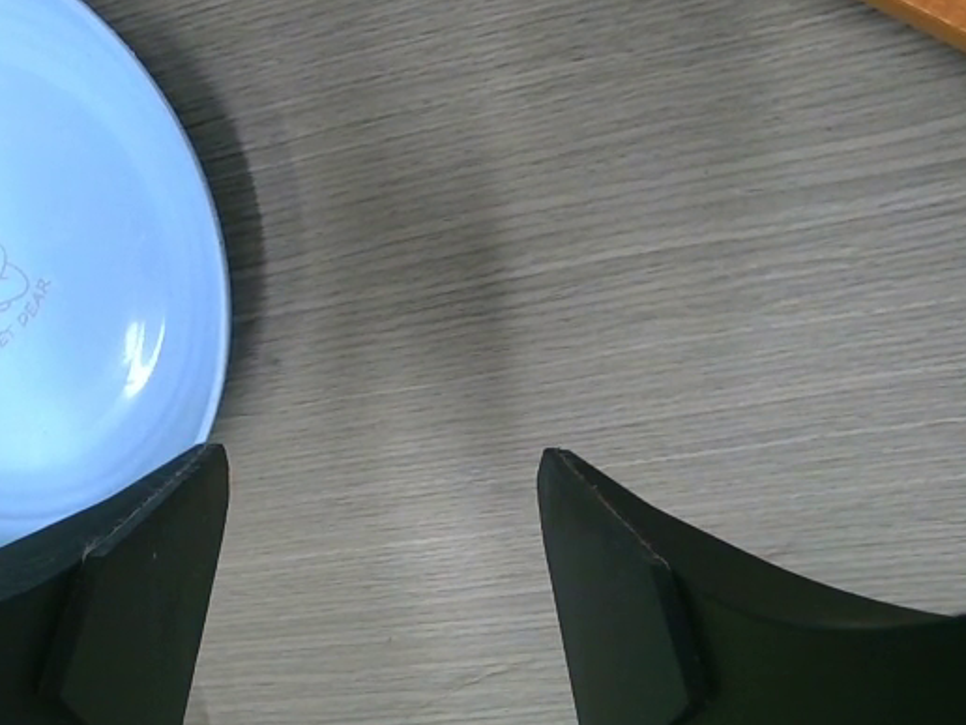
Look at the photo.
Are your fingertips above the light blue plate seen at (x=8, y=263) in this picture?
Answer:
no
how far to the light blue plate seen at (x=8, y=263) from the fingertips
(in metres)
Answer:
approx 0.162 meters
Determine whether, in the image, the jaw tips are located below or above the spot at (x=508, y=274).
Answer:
below
